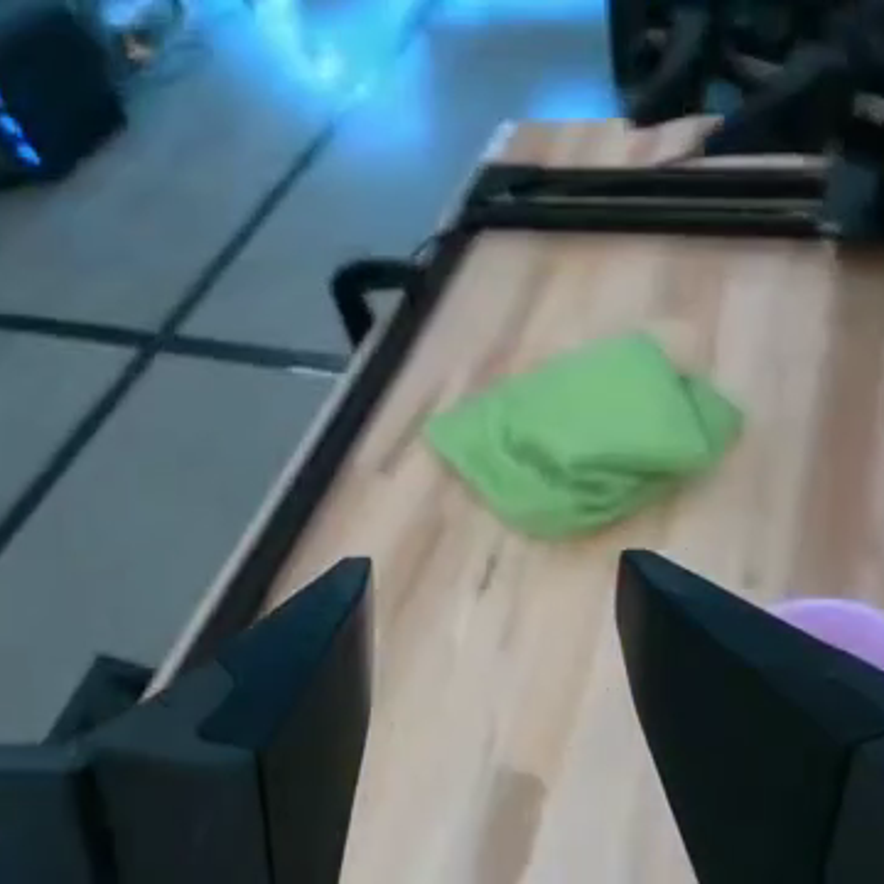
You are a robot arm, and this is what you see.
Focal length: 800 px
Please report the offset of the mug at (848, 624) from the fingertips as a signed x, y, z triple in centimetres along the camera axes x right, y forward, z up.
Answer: (18.3, 24.5, -6.0)
